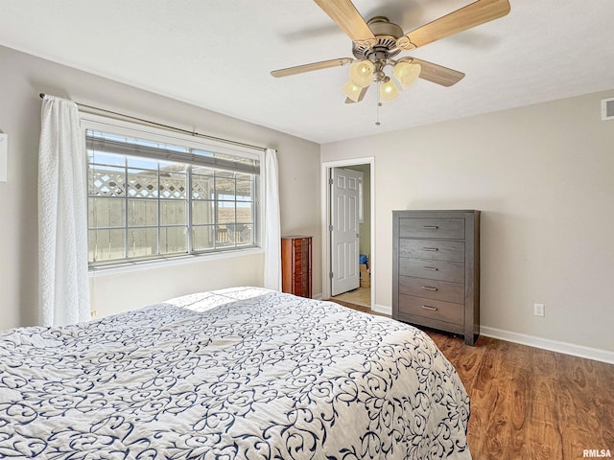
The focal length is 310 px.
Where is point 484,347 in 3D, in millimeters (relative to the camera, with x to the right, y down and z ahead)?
(1721, 1143, 3002)

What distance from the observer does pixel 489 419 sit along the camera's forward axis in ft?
6.34

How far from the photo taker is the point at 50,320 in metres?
2.09

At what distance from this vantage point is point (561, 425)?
6.12ft

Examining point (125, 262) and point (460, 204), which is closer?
point (125, 262)

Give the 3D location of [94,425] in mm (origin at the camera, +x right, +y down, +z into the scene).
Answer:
(-576, 532, 837)

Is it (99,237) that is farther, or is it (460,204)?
(460,204)

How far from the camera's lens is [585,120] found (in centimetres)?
272

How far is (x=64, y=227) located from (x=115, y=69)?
4.00ft

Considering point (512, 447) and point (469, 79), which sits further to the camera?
point (469, 79)

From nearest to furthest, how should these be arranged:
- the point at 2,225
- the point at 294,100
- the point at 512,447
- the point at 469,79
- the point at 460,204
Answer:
the point at 512,447, the point at 2,225, the point at 469,79, the point at 294,100, the point at 460,204

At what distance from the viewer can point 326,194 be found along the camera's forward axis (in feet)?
14.9

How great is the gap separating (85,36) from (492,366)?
3819 mm

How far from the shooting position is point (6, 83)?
201cm

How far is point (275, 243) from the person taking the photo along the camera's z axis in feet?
12.0

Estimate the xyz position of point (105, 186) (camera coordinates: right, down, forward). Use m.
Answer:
(-1.67, -0.36, 2.55)

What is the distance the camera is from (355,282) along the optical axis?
205 inches

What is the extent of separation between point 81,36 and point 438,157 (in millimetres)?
3356

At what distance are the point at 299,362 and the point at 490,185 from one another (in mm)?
2975

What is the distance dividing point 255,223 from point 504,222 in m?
2.73

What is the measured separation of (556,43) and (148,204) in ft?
10.7

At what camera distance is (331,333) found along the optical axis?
1.49 m

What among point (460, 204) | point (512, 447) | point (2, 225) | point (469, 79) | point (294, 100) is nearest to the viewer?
point (512, 447)
